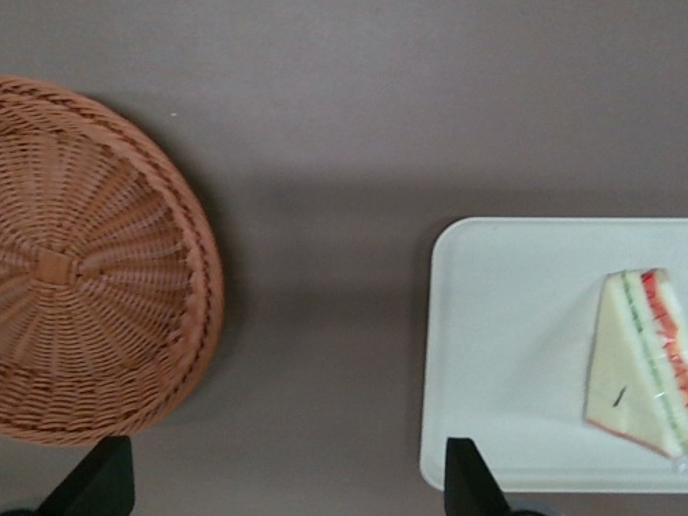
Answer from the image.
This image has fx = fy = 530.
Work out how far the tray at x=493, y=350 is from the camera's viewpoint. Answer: ~46.8 cm
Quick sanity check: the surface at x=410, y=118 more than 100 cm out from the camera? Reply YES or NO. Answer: NO
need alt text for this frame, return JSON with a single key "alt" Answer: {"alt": "Top-down view of a round wicker basket on the left and a wedge-shaped sandwich on a white tray on the right, with dark gripper fingers at the bottom edge."}
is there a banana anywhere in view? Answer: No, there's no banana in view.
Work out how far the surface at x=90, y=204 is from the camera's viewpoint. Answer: ~41.9 cm
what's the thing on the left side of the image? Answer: It's a round woven wicker basket.
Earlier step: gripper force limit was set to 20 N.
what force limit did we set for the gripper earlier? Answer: The gripper force limit was set to 20 N.
